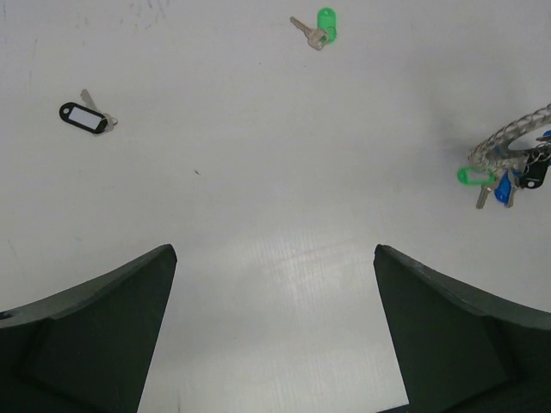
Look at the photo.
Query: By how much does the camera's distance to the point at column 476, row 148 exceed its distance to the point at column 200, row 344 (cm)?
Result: 7.1
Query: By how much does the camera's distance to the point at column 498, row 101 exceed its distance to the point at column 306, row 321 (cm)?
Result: 9.4
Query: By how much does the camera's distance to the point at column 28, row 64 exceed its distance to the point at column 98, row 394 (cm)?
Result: 25.4
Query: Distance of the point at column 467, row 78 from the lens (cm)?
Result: 43.7
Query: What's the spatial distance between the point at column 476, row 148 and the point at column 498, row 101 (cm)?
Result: 10.0
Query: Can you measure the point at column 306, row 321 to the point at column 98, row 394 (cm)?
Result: 27.8
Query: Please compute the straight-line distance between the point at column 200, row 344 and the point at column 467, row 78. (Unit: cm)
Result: 45.7
